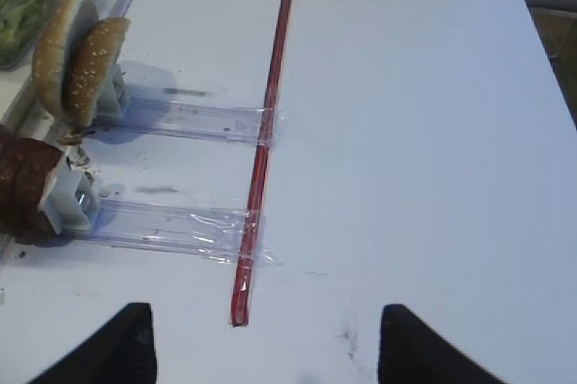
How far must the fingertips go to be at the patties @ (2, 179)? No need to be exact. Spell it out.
twenty-three centimetres
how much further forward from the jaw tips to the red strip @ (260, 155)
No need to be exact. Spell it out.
twenty-seven centimetres
